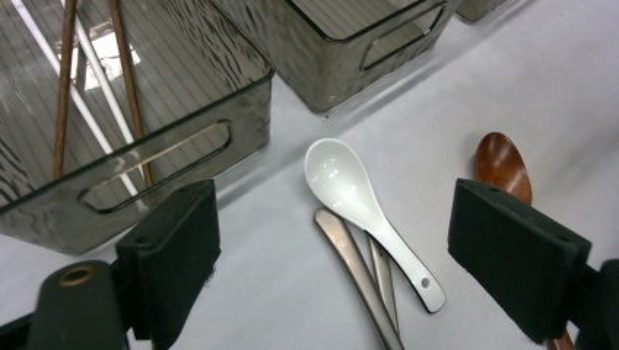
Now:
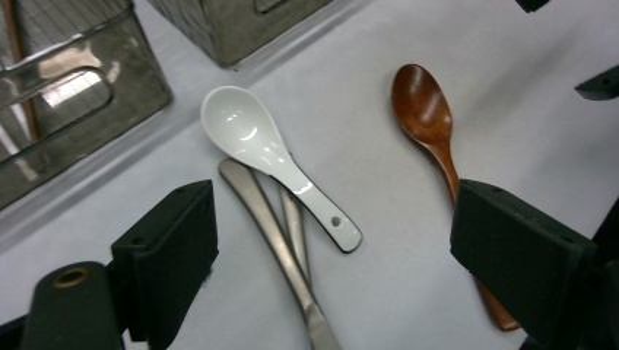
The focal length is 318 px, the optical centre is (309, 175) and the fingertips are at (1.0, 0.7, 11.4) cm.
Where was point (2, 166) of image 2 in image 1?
[125, 205]
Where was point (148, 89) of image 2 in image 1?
[255, 135]
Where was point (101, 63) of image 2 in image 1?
[233, 116]
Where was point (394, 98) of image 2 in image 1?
[478, 165]
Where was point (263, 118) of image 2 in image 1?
[358, 173]
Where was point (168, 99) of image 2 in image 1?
[265, 141]
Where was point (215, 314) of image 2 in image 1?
out of view
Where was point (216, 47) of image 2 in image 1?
[316, 97]
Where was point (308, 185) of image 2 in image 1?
[400, 244]
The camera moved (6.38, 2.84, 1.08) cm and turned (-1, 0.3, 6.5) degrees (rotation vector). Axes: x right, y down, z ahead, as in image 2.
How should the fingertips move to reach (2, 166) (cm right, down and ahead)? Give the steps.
Same point in image 1: (125, 205)
Lens distortion: small
Without the rotation = (125, 205) rotated by (1, -0.3, -6.5) degrees = (127, 220)
Parallax in x = 127 - 2 = 125 px
Pixels from centre = 127 - 309 = -182 px
Depth = (focal length × move right - pixels from centre × move ahead) / parallax = (318 × 6.38 - (-182) × 1.08) / 125 = (2028.84 - (-196.56)) / 125 = 2225.4 / 125 = 17.8 cm
Right of the camera ≈ -17.4 cm
Down from the camera ≈ -0.5 cm
Offset = (right, down, depth) - fingertips = (-17.4, -0.5, 17.8) - (1.0, 0.7, 11.4) = (-18.4, -1.2, 6.4) cm
Is that point where the fingertips would close? no
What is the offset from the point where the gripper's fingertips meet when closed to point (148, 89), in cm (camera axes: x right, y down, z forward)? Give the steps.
Same point in image 1: (255, 135)
Lens distortion: small
Without the rotation = (255, 135) rotated by (1, -0.3, -6.5) degrees = (249, 136)
Parallax in x = 249 - 148 = 101 px
Pixels from centre = 249 - 309 = -60 px
Depth = (focal length × move right - pixels from centre × move ahead) / parallax = (318 × 6.38 - (-60) × 1.08) / 101 = (2028.84 - (-64.8)) / 101 = 2093.64 / 101 = 20.7 cm
Right of the camera ≈ -10.6 cm
Down from the camera ≈ -5.7 cm
Offset = (right, down, depth) - fingertips = (-10.6, -5.7, 20.7) - (1.0, 0.7, 11.4) = (-11.6, -6.4, 9.3) cm
Is that point where the fingertips would close? no
